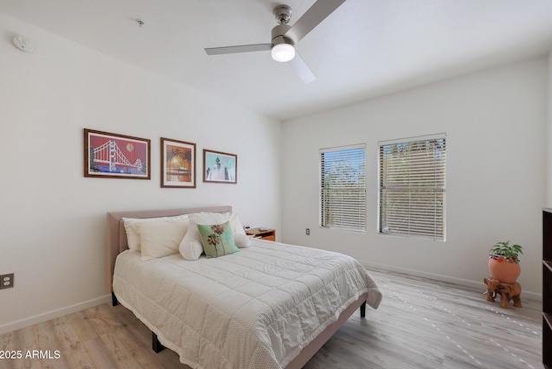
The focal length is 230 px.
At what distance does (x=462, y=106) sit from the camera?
9.96 feet

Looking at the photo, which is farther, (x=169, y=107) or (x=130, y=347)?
(x=169, y=107)

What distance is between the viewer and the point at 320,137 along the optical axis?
437cm

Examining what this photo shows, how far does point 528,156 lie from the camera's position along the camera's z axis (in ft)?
8.75

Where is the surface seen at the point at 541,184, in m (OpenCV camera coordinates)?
(2.95, 0.00, 2.61)

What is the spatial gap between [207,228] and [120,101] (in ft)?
5.89

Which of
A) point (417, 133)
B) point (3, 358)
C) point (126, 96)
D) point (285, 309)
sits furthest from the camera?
point (417, 133)

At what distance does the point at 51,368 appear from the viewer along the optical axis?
5.27 ft

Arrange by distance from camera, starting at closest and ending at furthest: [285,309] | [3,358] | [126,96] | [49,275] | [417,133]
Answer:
[285,309], [3,358], [49,275], [126,96], [417,133]

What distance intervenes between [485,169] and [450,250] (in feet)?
3.67

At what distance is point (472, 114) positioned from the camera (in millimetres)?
2974

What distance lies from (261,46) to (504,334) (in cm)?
316

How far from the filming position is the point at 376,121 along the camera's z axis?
373 centimetres

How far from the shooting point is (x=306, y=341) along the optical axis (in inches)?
57.2

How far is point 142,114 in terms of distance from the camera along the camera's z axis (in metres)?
2.88

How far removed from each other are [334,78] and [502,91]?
1.98 m

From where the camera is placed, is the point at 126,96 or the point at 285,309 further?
the point at 126,96

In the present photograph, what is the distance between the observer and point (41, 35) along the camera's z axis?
2209 mm

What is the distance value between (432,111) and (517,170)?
1187 millimetres

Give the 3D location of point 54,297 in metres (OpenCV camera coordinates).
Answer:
(-2.13, 1.09, 2.26)

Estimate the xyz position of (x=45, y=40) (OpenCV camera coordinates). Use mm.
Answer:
(-2180, -1359, 2231)

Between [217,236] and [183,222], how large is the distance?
514mm

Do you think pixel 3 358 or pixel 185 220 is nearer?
pixel 3 358
